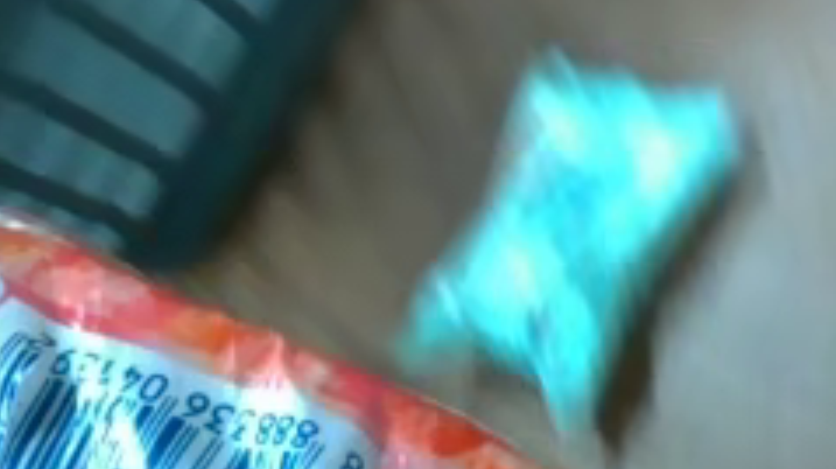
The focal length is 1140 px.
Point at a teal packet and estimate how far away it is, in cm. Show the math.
Pixel: (620, 152)
Endpoints: (506, 366), (649, 85)
Span in pixels = sqrt((649 - 506)^2 + (366 - 85)^2) = 315 px
Real span ≈ 10.8 cm
Depth = focal length * real span / span in pixels = 1140 * 10.8 / 315 = 39.1 cm
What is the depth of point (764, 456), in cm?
34.1
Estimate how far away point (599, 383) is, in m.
0.377
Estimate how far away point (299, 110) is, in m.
0.506
